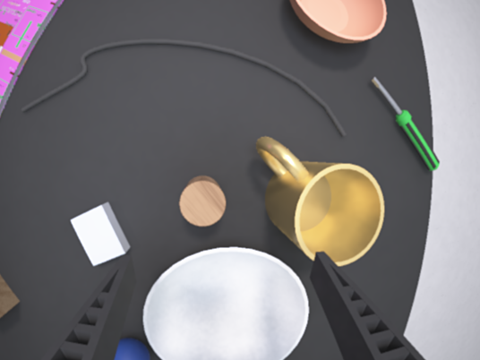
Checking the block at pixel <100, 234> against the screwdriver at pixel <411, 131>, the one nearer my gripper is the block.
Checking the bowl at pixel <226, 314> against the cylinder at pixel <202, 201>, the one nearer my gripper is the cylinder.
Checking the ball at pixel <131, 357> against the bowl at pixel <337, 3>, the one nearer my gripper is the ball.
